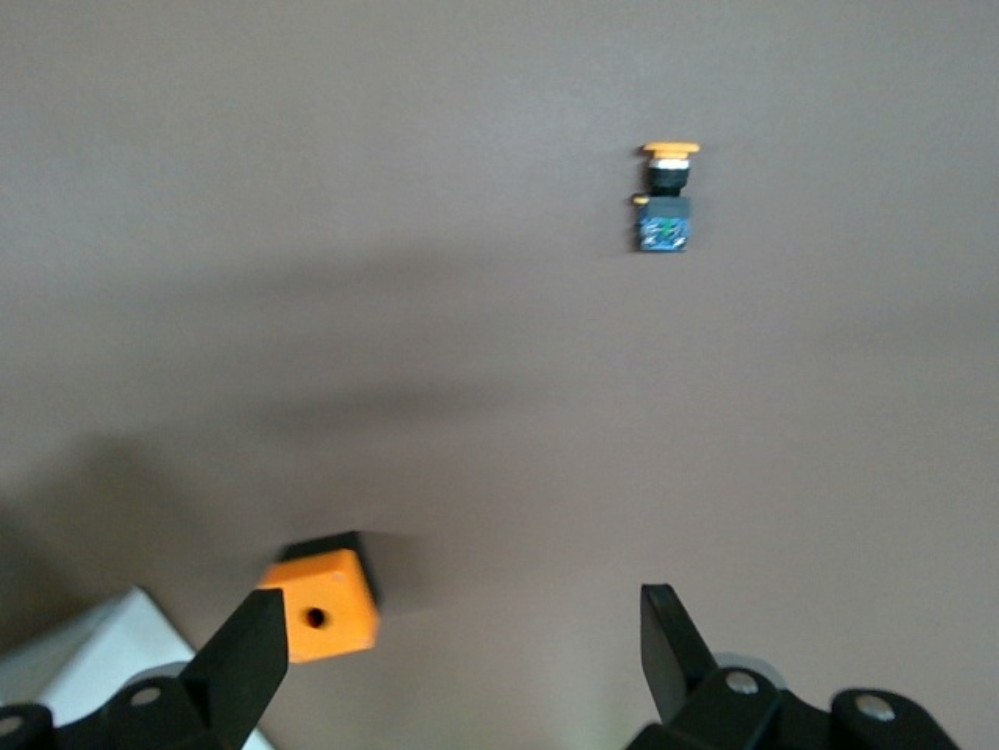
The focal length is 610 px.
Quick one: lateral offset from the jaws to the orange-capped button seen at <667, 197>? A rough figure will do. Reply in plain English.
That's 133mm right.
Question for the scene: gripper goes 640mm ahead in its facing direction — is the orange-capped button seen at <667, 197> still beyond it? (Y/N)
N
